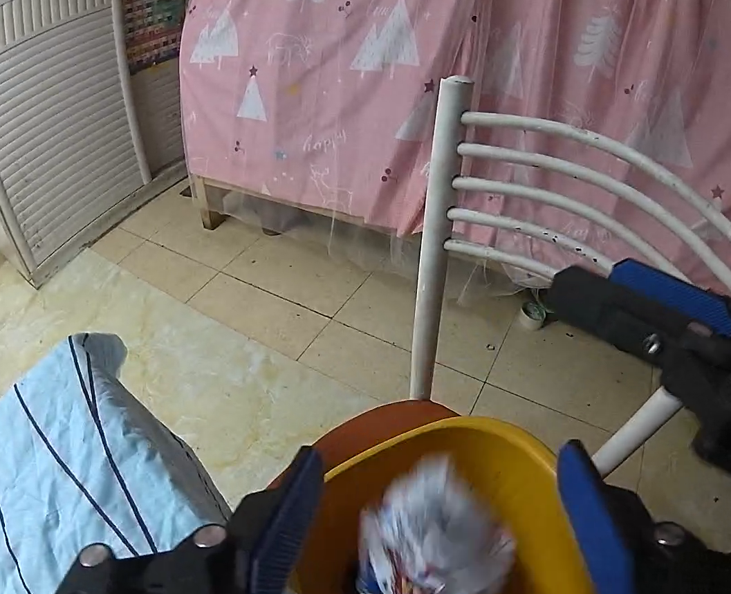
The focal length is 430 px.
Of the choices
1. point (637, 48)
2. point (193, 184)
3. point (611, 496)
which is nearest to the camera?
point (611, 496)

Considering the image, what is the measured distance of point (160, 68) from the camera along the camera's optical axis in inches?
66.80

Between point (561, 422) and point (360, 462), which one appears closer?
point (360, 462)

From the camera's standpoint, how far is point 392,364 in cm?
118.0

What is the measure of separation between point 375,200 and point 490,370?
1.905 feet

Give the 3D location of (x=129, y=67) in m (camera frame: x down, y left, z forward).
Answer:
(-1.081, 1.137, 1.547)

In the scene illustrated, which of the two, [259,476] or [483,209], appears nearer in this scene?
[259,476]

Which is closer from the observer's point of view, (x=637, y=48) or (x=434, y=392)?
(x=637, y=48)

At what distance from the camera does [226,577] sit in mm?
65

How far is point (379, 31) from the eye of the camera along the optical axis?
3.238 ft

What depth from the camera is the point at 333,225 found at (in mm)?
1382

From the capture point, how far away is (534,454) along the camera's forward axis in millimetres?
297

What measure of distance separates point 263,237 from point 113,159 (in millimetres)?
900

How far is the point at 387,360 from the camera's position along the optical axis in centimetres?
119.0

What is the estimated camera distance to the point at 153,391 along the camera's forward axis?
112.2 cm

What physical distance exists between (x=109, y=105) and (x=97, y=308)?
90.8 cm

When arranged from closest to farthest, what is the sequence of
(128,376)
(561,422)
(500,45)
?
(500,45) < (561,422) < (128,376)

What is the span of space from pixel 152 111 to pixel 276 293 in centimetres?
126.6

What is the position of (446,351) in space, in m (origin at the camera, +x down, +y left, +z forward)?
(0.158, -0.233, 1.208)

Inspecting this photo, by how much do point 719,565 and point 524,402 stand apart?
111.0 cm

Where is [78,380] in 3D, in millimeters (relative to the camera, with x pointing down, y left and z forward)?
(46, 188, 225)

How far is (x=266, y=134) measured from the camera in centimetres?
126.1

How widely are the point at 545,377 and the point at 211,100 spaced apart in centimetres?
139.9
